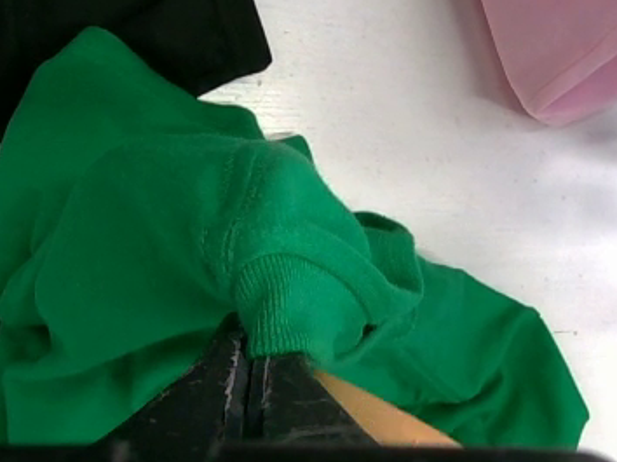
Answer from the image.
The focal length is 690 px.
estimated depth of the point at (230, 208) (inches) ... 6
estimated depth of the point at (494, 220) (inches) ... 15
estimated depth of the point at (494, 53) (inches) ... 15
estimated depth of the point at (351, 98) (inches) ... 14
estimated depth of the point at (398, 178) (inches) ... 14
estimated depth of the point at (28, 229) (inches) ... 9
